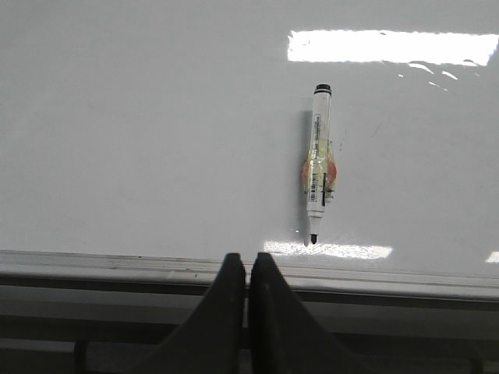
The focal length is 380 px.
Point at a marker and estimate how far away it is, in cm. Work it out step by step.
Location: (320, 167)
Edges: (319, 85), (319, 227)
Size in pixels = 227 - 85 = 142 px
True size ≈ 12.1 cm
Depth = focal length * true size / size in pixels = 380 * 12.1 / 142 = 32.4 cm
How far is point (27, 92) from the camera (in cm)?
34.8
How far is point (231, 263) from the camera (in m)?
0.11
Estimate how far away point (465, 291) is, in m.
0.32
